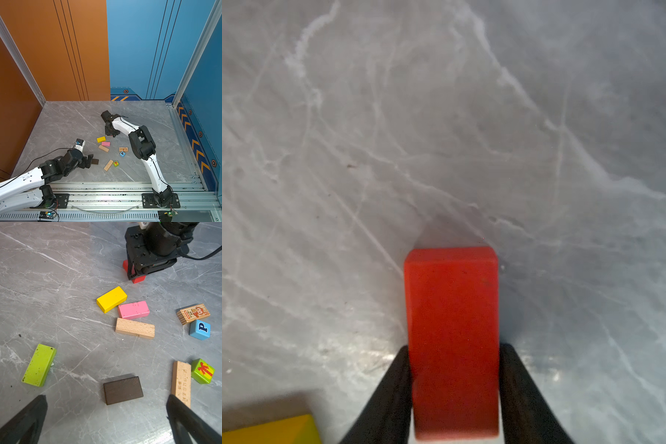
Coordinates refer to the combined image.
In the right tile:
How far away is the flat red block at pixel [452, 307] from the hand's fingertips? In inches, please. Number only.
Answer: 1.1
